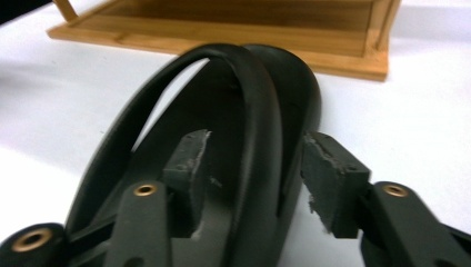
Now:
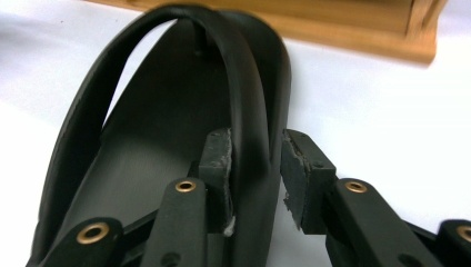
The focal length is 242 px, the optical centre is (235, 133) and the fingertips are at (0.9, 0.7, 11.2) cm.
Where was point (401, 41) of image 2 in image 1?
[359, 63]
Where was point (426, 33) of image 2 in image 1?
[379, 55]
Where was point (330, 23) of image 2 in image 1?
[297, 50]
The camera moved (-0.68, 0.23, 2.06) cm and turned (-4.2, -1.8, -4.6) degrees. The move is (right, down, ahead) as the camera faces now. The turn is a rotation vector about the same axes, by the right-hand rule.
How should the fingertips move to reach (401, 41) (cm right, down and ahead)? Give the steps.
Same point in image 1: (359, 63)
Lens distortion: small
Corrected for the turn = (359, 63) rotated by (4.2, 1.8, 4.6) degrees = (378, 53)
Disparity in x = 378 − 401 = -23 px
Pixels from centre = 378 − 235 = 143 px
Depth = (focal length × move right − pixels from centre × move ahead) / disparity = (242 × (-0.68) − 143 × 2.06) / (-23) = (-164.56 − 294.58) / (-23) = -459.14 / (-23) = 20.0 cm
Right of the camera ≈ 13.9 cm
Down from the camera ≈ -7.6 cm
Offset = (right, down, depth) − fingertips = (13.9, -7.6, 20.0) − (0.9, 0.7, 11.2) = (13.0, -8.3, 8.8) cm
Would closing now pinch that exact spot? no
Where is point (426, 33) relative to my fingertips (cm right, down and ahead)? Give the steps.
Same point in image 1: (379, 55)
Lens distortion: small
Corrected for the turn = (379, 55) rotated by (4.2, 1.8, 4.6) degrees = (400, 46)
Disparity in x = 400 − 426 = -26 px
Pixels from centre = 400 − 235 = 165 px
Depth = (focal length × move right − pixels from centre × move ahead) / disparity = (242 × (-0.68) − 165 × 2.06) / (-26) = (-164.56 − 339.9) / (-26) = -504.46 / (-26) = 19.4 cm
Right of the camera ≈ 15.5 cm
Down from the camera ≈ -8.0 cm
Offset = (right, down, depth) − fingertips = (15.5, -8.0, 19.4) − (0.9, 0.7, 11.2) = (14.6, -8.7, 8.2) cm
Would closing now pinch that exact spot? no
